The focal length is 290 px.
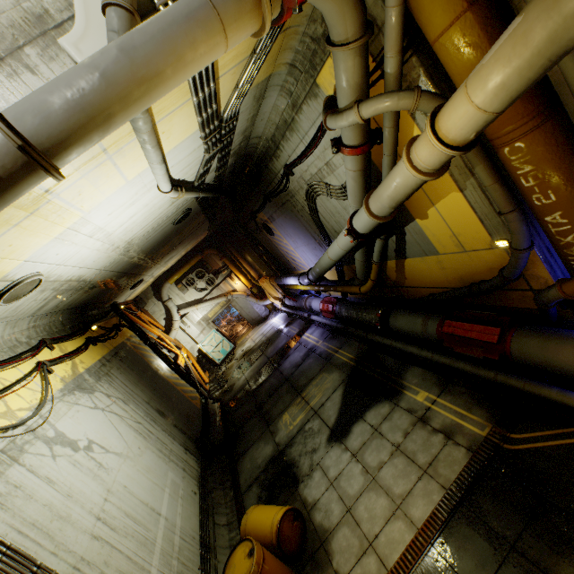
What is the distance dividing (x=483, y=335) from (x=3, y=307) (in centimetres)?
916

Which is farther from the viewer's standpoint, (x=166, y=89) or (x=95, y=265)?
(x=95, y=265)

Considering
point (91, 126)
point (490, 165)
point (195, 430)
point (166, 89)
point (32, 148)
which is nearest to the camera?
point (32, 148)

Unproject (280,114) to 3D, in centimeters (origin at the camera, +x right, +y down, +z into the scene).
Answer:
(-17, -428, 711)

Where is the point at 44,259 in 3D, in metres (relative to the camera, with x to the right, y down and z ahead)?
(-4.30, -0.49, 5.09)

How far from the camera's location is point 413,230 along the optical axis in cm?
662

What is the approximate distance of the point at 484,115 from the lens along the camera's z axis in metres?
2.79

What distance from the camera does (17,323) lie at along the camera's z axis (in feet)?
21.7

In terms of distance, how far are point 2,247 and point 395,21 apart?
19.2 ft

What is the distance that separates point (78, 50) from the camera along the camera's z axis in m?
2.70

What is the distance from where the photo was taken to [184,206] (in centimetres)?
918

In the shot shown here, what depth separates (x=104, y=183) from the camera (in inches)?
176

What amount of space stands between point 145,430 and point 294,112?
9.14m

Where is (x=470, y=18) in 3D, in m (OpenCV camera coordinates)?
(2.01, -2.95, 3.15)

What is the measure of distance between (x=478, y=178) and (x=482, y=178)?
0.30 feet

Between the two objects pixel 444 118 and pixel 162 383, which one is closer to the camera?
pixel 444 118

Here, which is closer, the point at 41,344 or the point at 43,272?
the point at 43,272

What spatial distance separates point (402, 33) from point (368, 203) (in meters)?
2.29

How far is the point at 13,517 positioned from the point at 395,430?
21.1 ft

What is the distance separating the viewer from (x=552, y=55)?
7.19 feet

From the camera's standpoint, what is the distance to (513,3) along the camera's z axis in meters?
3.28

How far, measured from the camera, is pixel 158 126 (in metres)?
4.28

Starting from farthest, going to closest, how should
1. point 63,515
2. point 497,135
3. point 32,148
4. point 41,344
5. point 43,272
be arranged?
point 41,344 → point 43,272 → point 63,515 → point 497,135 → point 32,148
